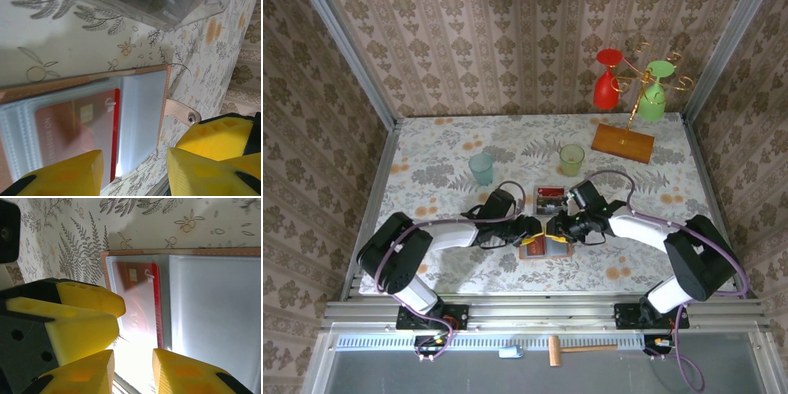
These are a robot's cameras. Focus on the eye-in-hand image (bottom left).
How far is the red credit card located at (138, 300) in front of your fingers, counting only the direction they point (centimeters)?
6.9
